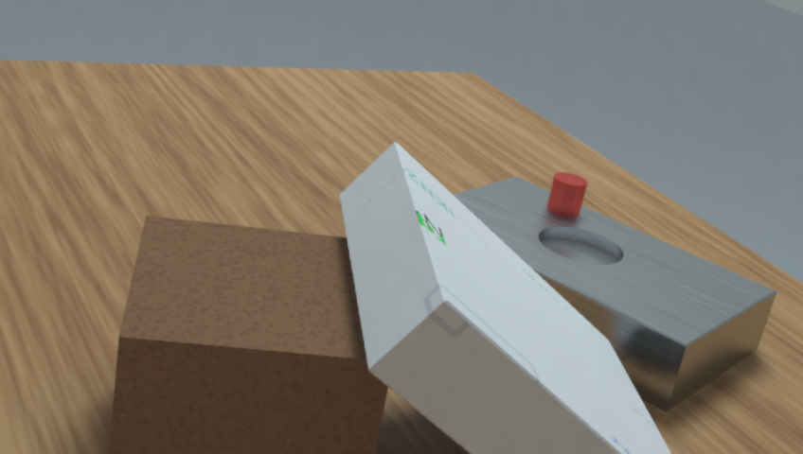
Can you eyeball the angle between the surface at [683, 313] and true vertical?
90 deg
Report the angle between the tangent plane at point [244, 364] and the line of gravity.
0 deg
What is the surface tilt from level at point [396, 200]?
54 deg
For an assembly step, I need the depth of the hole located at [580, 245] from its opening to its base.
0.4 centimetres
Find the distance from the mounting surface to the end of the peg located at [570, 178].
1.2 centimetres
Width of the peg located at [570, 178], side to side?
1.2 centimetres
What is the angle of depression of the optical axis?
23 deg
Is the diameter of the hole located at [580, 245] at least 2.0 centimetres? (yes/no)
Yes
